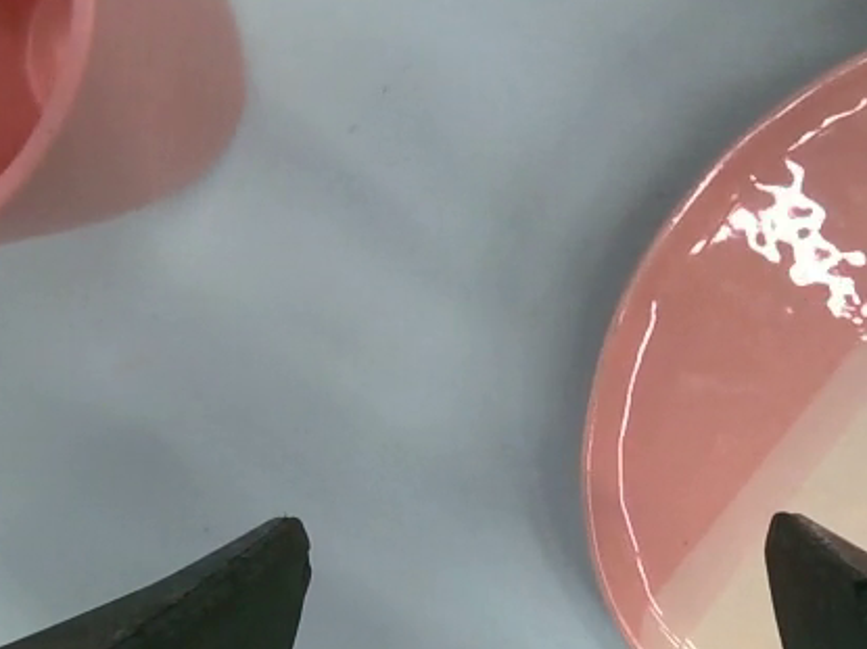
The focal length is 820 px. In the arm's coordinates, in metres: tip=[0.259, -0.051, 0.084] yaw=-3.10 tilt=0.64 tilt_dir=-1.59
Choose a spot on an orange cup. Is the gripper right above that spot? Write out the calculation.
Orange cup: pixel (80, 122)
Going straight down, the gripper lands at: (525, 442)
Error right in the image ≈ -0.055 m
Error up in the image ≈ 0.068 m
Image right, in the arm's axes = (cos(yaw), sin(yaw)) = (cos(-3.10), sin(-3.10)) = (-0.999, -0.042)
Image up, in the arm's axes = (-sin(yaw), cos(yaw)) = (0.042, -0.999)
Move = error right × image right + error up × image up = -0.055 × (-0.999, -0.042) + 0.068 × (0.042, -0.999) = (0.058, -0.066) m
Goal = tip + move = (0.259, -0.051) + (0.058, -0.066) = (0.317, -0.117) m
Length of the move = √(0.058² + (-0.066)²) = 0.088 m
Lined up (within 0.02 m)? 0.088 ≥ 0.02, so no
